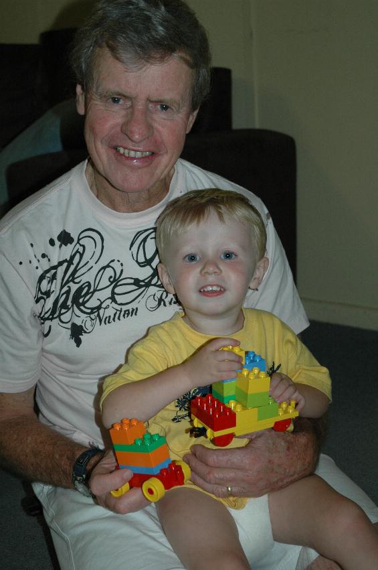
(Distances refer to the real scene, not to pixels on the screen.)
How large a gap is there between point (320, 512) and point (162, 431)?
31 cm

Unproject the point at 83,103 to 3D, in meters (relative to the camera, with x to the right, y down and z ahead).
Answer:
(-0.22, -0.38, 1.35)

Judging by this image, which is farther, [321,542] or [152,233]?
[152,233]

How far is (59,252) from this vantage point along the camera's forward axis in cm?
129

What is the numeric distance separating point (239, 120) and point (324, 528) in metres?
2.50

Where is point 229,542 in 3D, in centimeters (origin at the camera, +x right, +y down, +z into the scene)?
(7, 42, 106)

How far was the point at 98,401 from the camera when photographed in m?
1.33

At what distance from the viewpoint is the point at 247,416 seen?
1057 mm

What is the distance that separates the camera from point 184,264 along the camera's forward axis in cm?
121

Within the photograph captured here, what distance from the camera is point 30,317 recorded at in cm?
129

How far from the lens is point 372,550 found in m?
1.07

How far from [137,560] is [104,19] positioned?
0.98 m

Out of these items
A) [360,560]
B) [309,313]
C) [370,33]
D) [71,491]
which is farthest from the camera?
[309,313]

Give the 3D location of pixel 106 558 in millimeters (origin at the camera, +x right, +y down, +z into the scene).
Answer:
(-139, 462, 1104)

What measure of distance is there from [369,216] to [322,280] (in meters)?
0.41

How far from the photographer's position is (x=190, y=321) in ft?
4.14

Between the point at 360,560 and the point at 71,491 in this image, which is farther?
the point at 71,491

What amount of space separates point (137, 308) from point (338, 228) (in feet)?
6.27

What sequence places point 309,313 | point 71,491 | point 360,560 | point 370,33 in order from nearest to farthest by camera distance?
point 360,560 < point 71,491 < point 370,33 < point 309,313

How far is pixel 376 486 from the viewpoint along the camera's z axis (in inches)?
77.5

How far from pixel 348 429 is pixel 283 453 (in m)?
1.20

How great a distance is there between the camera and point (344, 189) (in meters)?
2.96

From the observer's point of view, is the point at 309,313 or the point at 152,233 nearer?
the point at 152,233
